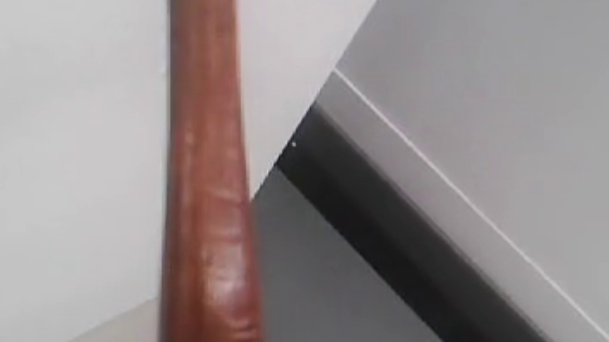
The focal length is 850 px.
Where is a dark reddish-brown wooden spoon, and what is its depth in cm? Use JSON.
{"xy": [209, 217], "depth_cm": 11.7}
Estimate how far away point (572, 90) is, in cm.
82.3
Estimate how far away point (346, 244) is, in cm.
102.9
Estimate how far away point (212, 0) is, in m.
0.123
